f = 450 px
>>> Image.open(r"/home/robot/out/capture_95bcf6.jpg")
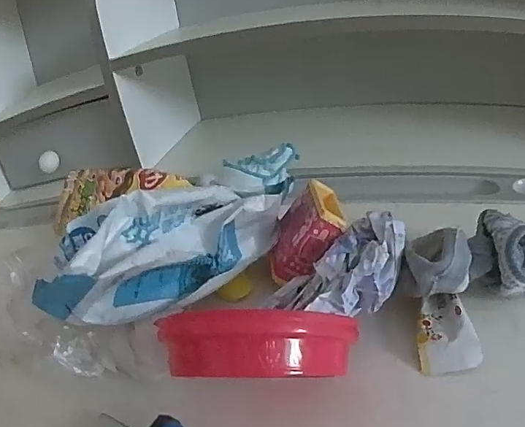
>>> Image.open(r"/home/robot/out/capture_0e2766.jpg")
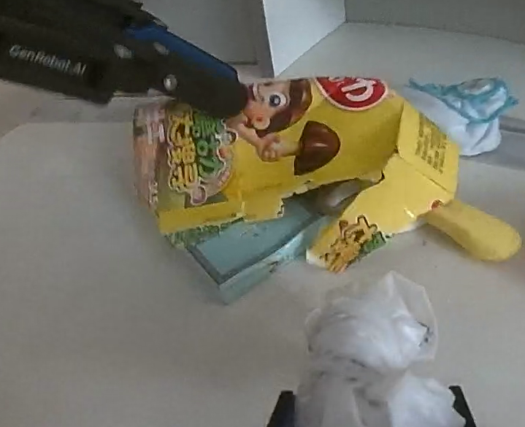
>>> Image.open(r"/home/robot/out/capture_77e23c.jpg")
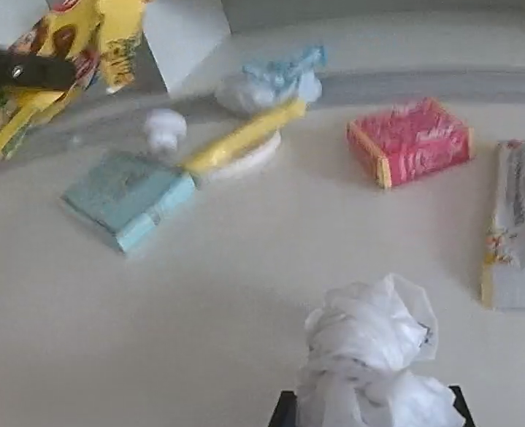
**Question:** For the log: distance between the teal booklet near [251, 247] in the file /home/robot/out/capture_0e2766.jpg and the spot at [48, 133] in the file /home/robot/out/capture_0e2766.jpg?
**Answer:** 294 mm

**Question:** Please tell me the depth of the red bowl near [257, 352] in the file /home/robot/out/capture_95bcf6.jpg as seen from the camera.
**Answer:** 144 mm

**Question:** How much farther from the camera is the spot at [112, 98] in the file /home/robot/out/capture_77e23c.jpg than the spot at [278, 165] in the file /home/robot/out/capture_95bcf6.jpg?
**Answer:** 108 mm

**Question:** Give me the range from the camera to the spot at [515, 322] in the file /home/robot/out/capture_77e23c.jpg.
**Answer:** 137 mm

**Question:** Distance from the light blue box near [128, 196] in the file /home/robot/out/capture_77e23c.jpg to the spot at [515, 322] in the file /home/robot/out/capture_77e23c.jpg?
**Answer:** 222 mm

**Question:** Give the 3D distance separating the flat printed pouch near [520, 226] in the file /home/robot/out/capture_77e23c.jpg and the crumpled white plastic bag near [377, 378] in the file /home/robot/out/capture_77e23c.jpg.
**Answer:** 100 mm

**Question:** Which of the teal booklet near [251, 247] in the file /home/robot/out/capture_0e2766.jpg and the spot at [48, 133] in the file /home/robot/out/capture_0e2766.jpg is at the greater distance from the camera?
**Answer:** The spot at [48, 133] in the file /home/robot/out/capture_0e2766.jpg

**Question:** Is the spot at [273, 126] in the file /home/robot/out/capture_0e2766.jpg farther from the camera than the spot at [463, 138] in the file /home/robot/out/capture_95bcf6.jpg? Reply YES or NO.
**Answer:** NO

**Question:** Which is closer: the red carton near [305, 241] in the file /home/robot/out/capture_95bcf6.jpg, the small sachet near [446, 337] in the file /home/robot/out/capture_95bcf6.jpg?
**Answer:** The small sachet

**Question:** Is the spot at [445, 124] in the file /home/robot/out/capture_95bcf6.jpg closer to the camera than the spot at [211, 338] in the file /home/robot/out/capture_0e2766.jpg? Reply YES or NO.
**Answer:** NO

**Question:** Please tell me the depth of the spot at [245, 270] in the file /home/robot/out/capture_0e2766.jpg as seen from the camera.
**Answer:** 182 mm

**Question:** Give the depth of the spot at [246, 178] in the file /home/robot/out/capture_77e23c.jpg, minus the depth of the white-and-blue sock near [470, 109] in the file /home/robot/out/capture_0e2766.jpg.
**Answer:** 35 mm

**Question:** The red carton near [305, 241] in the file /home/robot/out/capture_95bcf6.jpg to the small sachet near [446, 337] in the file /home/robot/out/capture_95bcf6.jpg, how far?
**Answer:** 89 mm

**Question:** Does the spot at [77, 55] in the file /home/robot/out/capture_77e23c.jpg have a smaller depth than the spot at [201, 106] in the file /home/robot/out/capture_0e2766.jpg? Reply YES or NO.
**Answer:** NO

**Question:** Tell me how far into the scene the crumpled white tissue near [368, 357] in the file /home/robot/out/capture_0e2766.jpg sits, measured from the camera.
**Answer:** 96 mm

